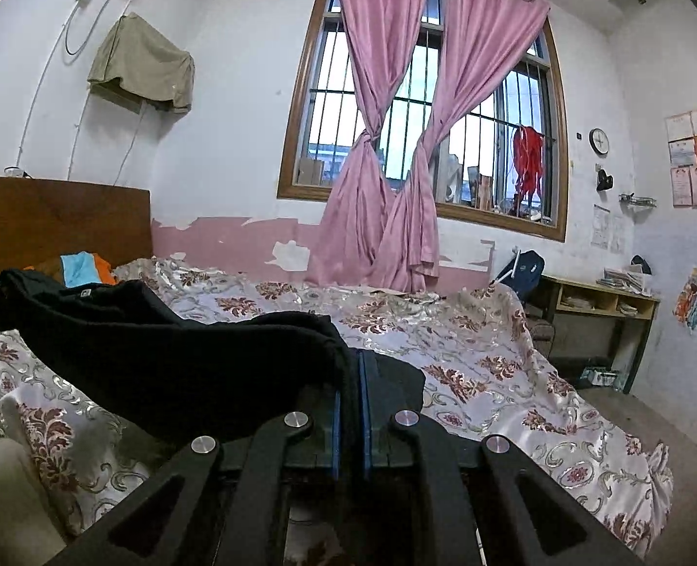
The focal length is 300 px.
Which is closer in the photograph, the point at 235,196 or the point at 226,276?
the point at 226,276

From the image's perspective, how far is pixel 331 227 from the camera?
1553mm

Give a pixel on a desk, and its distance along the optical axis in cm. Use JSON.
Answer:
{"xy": [601, 305], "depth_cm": 124.8}

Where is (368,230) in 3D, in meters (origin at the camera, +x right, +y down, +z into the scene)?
(0.101, -0.267, 1.518)

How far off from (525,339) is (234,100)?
1938 millimetres

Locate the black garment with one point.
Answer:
[148, 344]

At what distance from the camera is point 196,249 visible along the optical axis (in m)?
1.646

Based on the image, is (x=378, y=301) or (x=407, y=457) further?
(x=378, y=301)

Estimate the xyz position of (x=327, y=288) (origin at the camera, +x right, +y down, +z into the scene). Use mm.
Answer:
(-96, 27, 1405)

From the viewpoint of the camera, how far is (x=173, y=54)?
1.191 metres

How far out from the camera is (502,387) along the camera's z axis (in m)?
0.753

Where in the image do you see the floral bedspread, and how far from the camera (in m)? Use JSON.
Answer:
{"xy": [465, 344], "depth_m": 1.028}

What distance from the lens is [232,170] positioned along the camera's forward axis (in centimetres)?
156.0

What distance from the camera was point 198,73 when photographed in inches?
57.16

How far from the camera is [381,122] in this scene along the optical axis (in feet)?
4.898

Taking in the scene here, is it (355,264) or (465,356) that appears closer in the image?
(465,356)

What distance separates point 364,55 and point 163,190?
4.809 feet

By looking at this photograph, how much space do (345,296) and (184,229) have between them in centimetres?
110.3

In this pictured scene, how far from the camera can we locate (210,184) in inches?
62.06

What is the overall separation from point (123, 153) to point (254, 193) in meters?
0.860
